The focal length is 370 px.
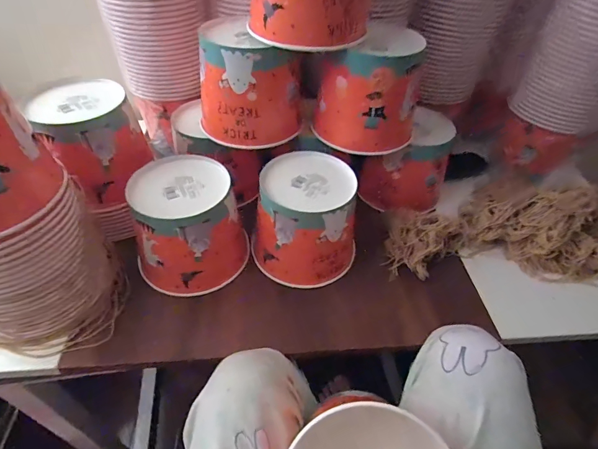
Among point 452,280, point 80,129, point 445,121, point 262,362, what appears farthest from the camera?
point 445,121

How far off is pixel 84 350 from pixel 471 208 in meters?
0.611

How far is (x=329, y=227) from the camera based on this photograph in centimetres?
47.9

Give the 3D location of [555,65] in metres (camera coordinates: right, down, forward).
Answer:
(0.442, -0.274, 0.629)

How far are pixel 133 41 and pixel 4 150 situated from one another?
12.67 inches

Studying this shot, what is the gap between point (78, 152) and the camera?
48.4cm

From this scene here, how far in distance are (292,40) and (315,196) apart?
7.71 inches

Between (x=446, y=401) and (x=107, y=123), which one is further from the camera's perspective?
(x=107, y=123)

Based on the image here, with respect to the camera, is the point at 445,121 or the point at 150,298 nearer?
the point at 150,298

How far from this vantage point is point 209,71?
0.490 m

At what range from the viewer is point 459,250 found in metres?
0.637

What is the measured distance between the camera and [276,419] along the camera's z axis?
1.213 feet

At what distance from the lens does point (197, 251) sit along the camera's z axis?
47.6 centimetres

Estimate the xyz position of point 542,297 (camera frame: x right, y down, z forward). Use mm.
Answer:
(398, 120, 598)

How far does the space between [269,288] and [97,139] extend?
312mm

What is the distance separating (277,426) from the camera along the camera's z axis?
368 mm

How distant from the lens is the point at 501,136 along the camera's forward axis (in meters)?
0.760

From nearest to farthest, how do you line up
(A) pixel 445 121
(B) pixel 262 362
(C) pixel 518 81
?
(B) pixel 262 362
(A) pixel 445 121
(C) pixel 518 81

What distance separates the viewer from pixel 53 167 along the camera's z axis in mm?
417

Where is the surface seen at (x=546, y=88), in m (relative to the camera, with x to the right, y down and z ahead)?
(0.441, -0.242, 0.652)

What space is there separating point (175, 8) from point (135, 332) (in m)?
0.482

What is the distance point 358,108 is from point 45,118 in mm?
410

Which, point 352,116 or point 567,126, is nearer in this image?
point 352,116
